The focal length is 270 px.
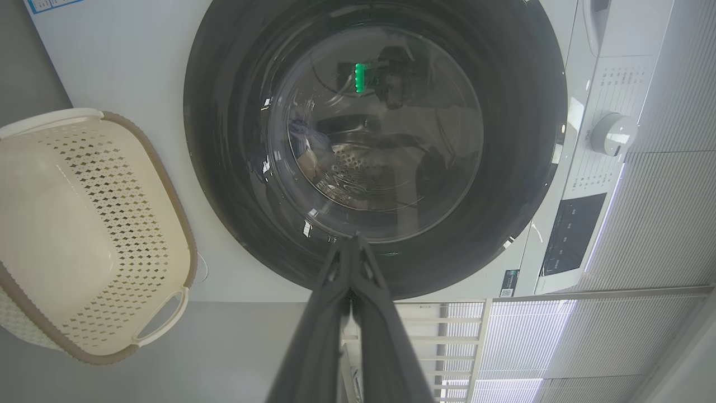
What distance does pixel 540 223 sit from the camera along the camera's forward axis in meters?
0.431

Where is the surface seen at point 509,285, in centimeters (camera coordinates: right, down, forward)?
(27.0, 12.6, 49.4)

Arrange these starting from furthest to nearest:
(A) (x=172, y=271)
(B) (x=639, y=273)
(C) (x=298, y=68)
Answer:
(B) (x=639, y=273) → (A) (x=172, y=271) → (C) (x=298, y=68)

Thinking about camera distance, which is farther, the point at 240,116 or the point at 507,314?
the point at 507,314

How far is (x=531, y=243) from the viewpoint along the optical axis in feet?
1.476

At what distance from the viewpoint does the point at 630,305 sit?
725mm

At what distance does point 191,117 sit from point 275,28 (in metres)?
0.156

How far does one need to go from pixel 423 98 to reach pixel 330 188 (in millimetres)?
184

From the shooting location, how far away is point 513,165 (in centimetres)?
35.3

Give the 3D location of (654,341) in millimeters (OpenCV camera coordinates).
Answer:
(889, 378, 779)

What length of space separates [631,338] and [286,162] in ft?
3.577

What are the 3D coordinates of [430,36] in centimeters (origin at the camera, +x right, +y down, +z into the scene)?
(8.1, -21.1, 31.2)

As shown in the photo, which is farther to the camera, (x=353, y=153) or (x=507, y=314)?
(x=507, y=314)

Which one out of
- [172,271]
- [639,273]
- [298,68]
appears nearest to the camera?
[298,68]

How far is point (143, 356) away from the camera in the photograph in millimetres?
524

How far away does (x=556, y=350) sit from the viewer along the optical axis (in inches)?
32.44

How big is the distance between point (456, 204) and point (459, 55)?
19.4cm

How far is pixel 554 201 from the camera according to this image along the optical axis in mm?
413

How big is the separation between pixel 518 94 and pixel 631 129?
0.182 meters

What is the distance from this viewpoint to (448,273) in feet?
1.401

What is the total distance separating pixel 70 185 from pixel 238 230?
0.925ft

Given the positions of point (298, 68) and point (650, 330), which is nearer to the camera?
point (298, 68)

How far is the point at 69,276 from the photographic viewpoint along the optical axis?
401 mm
